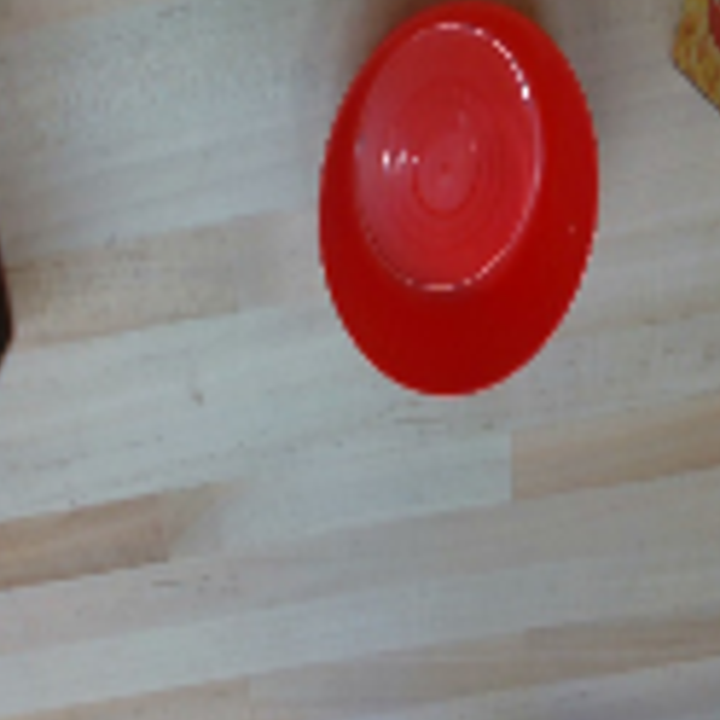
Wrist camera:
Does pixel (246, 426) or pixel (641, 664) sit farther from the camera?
Pixel (641, 664)
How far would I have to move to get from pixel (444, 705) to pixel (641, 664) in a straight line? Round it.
Roughly 0.12 meters
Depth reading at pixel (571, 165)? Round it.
Roughly 0.31 meters
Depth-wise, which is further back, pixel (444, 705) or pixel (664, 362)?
Pixel (444, 705)
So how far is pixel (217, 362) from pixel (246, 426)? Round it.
Roughly 0.03 meters
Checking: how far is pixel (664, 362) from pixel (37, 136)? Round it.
Roughly 0.31 meters
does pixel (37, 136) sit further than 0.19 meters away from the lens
Yes
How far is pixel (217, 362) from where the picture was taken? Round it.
Roughly 0.36 meters
